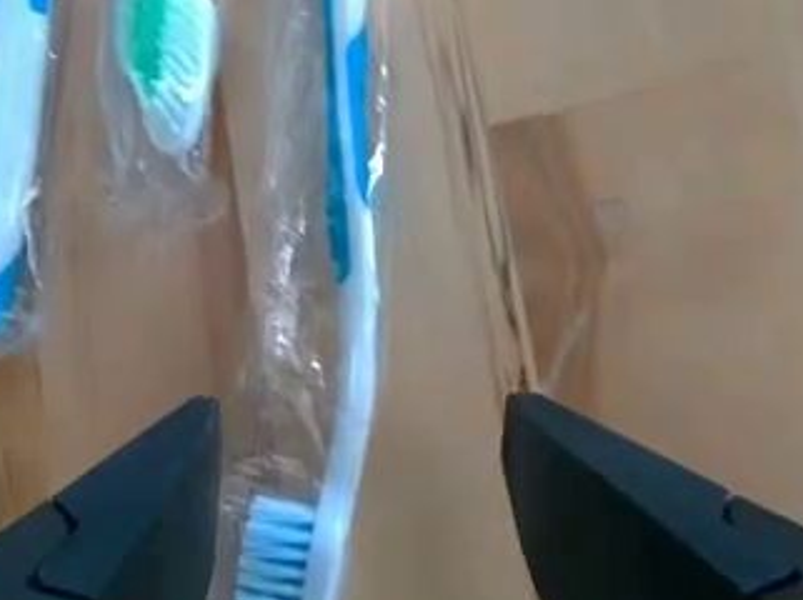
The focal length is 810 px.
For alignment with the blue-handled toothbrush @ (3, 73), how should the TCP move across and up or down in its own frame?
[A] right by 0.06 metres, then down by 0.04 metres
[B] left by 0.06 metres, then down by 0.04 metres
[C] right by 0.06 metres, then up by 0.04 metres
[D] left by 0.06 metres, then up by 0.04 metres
[D] left by 0.06 metres, then up by 0.04 metres
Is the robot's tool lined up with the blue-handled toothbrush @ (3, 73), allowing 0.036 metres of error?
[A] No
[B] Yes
[A] No
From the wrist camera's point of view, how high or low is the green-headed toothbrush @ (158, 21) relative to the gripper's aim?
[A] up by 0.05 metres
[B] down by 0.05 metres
[A] up by 0.05 metres
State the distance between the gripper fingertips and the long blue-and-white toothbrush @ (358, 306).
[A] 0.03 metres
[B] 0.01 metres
[A] 0.03 metres
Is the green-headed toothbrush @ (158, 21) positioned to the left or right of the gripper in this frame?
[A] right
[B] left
[B] left
